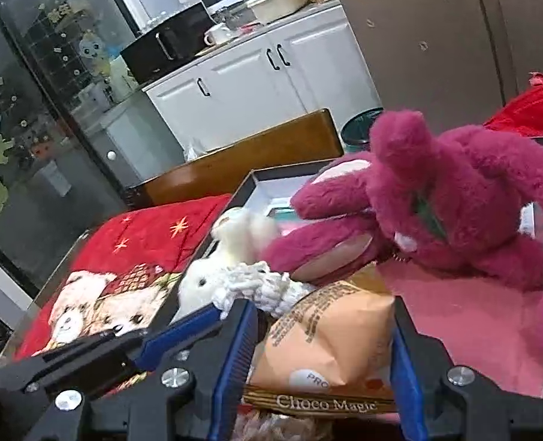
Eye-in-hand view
Between the orange snack packet at pixel (328, 338) and the spot at (513, 148), which is further from where the shot was taken?
=> spot at (513, 148)
Between the spot at (48, 230) and the spot at (172, 396), which is further from where the shot was taken?
=> spot at (48, 230)
Between the spot at (178, 224) and the spot at (412, 391), which is further from where the shot was taken?
=> spot at (178, 224)
Between the spot at (269, 358) and the spot at (344, 132), which is further from where the shot was taken?
=> spot at (344, 132)
Give me the direct distance from the spot at (412, 391) to the orange snack packet at pixel (328, 338). Answer in millimetres. A rough figure will do.
=> 31
